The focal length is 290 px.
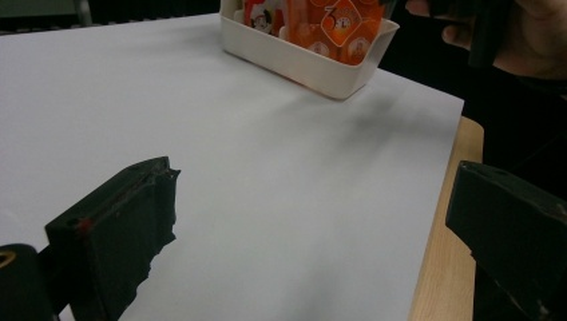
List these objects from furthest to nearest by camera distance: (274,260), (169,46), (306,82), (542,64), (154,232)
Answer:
(169,46)
(306,82)
(542,64)
(274,260)
(154,232)

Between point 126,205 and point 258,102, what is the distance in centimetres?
28.2

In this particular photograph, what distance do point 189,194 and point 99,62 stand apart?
0.24m

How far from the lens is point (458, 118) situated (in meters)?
0.43

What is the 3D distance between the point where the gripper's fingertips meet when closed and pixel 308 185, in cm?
13.1

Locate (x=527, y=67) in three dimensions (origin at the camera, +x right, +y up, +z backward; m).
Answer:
(0.250, 0.095, -0.293)

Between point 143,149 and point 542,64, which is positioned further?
point 542,64

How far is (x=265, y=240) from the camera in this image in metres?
0.19

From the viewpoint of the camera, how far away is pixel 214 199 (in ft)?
0.69

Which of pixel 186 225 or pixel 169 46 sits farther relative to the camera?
pixel 169 46

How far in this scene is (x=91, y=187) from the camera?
0.637ft

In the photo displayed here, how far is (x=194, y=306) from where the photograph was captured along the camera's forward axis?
0.490 ft

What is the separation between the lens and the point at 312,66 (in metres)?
0.37

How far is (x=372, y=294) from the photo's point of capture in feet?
0.58

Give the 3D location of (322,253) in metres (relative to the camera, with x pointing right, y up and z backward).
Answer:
(0.027, -0.062, -0.192)

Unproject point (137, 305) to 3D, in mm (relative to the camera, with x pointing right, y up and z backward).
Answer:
(-73, -73, -144)

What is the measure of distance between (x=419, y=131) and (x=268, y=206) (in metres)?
0.25

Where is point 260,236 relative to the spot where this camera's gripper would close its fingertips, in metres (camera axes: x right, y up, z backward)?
(-0.025, -0.044, -0.080)

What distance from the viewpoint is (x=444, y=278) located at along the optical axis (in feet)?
0.65

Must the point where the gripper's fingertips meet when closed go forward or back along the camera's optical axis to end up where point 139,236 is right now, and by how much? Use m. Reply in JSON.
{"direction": "back", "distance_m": 0.040}

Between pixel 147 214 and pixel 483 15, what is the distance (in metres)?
0.32

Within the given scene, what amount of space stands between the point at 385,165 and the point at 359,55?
0.15m

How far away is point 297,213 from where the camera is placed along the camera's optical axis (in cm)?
21.6

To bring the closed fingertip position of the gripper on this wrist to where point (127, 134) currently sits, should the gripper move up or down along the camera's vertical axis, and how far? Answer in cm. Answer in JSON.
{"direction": "up", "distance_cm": 2.9}

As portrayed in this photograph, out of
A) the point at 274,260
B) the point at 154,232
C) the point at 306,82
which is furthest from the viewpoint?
the point at 306,82

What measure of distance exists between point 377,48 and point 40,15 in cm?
177.4

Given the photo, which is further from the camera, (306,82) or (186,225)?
(306,82)
